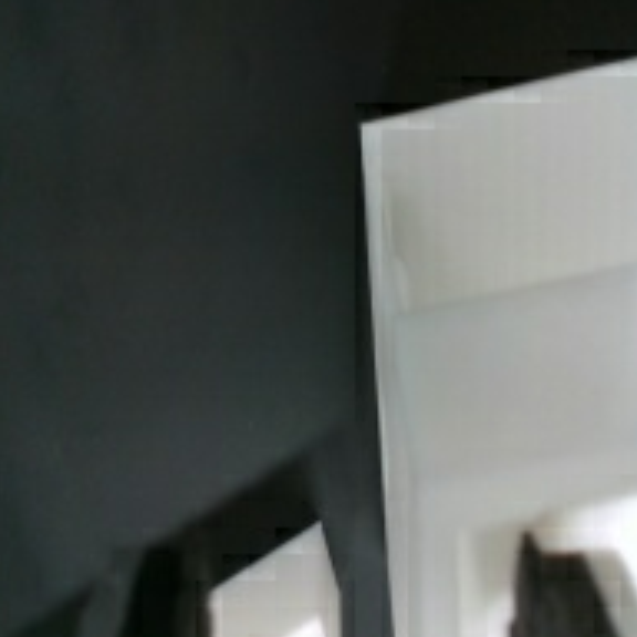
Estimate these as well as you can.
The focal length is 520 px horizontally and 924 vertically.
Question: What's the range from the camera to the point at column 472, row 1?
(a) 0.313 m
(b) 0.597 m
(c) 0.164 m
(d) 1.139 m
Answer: c

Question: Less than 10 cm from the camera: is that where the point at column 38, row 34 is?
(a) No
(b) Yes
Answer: a

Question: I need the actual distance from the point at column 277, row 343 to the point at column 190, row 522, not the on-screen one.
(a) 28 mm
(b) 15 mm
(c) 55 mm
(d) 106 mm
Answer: c

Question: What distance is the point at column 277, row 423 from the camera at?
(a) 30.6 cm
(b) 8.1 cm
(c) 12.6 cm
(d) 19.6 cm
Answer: d

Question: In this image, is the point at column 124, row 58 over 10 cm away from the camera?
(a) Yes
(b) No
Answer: a

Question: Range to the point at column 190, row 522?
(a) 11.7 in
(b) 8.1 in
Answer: b

